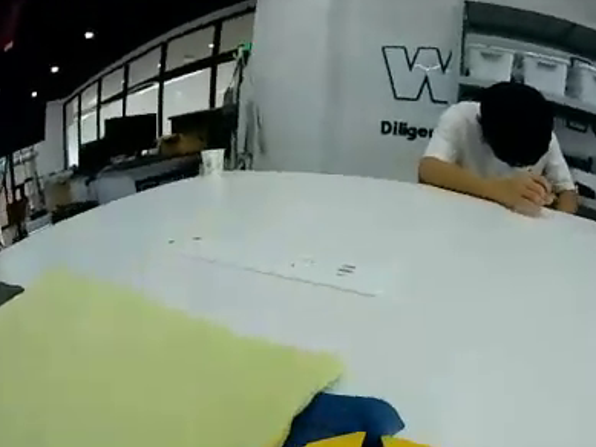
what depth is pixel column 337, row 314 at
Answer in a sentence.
Pixel column 337, row 314 sits 236 mm from the camera.
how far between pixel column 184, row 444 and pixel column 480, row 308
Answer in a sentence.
The real-world distance between pixel column 184, row 444 and pixel column 480, row 308 is approximately 226 mm.
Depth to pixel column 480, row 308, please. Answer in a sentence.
The camera is separated from pixel column 480, row 308 by 217 mm.
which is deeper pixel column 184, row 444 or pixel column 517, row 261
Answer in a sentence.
Of the two, pixel column 184, row 444 and pixel column 517, row 261, the farther is pixel column 517, row 261.
